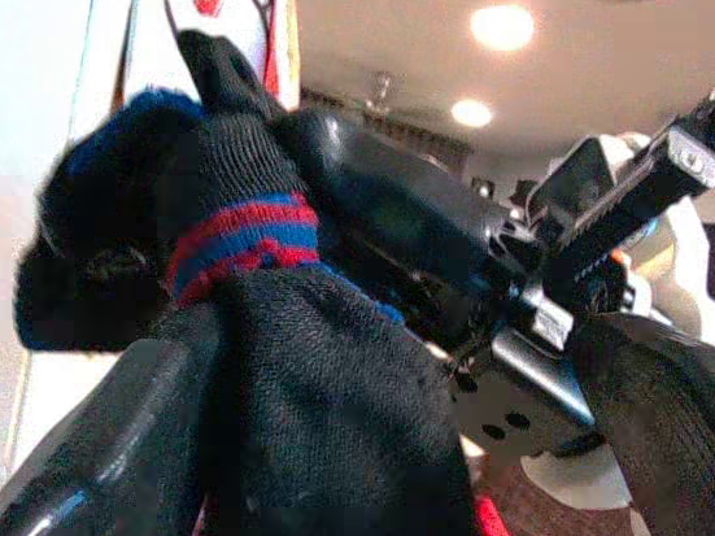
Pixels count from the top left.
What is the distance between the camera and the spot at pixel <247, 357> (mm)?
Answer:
81
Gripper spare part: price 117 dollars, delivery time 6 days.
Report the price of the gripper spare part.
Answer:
117 dollars
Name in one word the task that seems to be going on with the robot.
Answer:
Grasping
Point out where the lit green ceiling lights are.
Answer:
The lit ceiling lights are whitish, not green; they're at the upper right.
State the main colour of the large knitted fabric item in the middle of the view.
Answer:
The knitted item is mostly black.
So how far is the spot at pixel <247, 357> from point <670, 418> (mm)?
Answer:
61
